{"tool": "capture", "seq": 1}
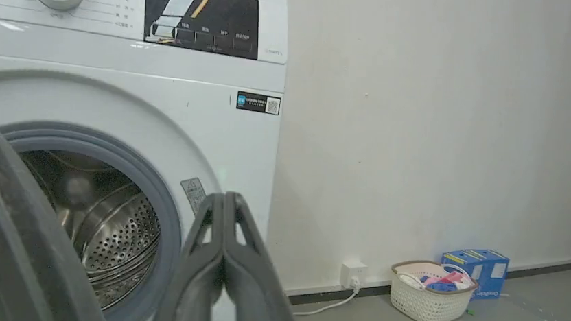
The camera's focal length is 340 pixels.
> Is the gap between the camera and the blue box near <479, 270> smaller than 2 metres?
yes
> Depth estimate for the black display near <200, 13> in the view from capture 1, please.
Roughly 0.42 metres.
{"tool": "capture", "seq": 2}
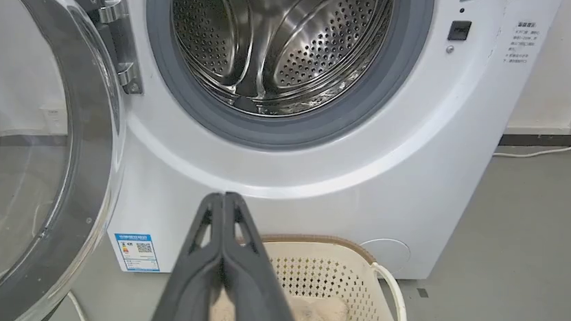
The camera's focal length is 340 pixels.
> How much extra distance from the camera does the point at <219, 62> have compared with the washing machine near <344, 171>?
Around 0.24 metres, I think.
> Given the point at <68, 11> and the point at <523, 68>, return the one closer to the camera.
Pretty sure it's the point at <68, 11>.
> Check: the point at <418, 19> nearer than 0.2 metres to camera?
no
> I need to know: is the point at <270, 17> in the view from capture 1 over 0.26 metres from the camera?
yes
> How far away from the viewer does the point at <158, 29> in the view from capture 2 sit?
It's about 0.40 metres away.
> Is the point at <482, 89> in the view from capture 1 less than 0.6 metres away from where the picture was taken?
no
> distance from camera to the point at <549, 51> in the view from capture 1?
Approximately 1.55 metres.
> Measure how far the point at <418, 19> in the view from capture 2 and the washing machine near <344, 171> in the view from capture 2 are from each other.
Estimated: 0.22 metres.
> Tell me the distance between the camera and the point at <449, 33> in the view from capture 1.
1.31 metres or so.
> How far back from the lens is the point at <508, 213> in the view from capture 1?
I'd say 1.67 metres.
